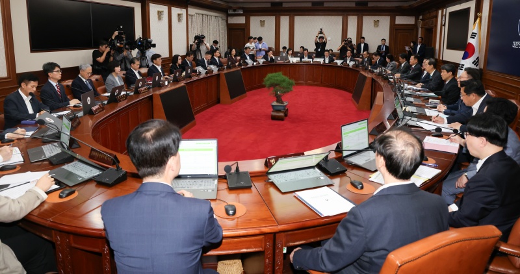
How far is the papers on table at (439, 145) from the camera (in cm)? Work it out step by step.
Endpoints: (422, 141), (459, 147)
Real size ≈ 30.5 cm
Size in pixels = √((459 - 422)² + (147 - 141)²) = 37 px
Focal length ≈ 390 px
Depth = focal length · real size / size in pixels = 390 · 30.5 / 37 = 321.5 cm
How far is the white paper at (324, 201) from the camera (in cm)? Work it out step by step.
Endpoints: (293, 194), (355, 205)
Real size ≈ 34.3 cm
Size in pixels = √((355 - 293)² + (205 - 194)²) = 63 px
Depth = focal length · real size / size in pixels = 390 · 34.3 / 63 = 212.3 cm
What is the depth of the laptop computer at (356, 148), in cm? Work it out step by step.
Endpoints: (361, 120), (371, 171)
Real size ≈ 38.3 cm
Size in pixels = √((371 - 361)² + (171 - 120)²) = 52 px
Depth = focal length · real size / size in pixels = 390 · 38.3 / 52 = 287.2 cm
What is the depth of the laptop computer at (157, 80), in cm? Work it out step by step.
Endpoints: (157, 72), (156, 87)
Real size ≈ 22.4 cm
Size in pixels = √((157 - 156)² + (87 - 72)²) = 15 px
Depth = focal length · real size / size in pixels = 390 · 22.4 / 15 = 582.4 cm
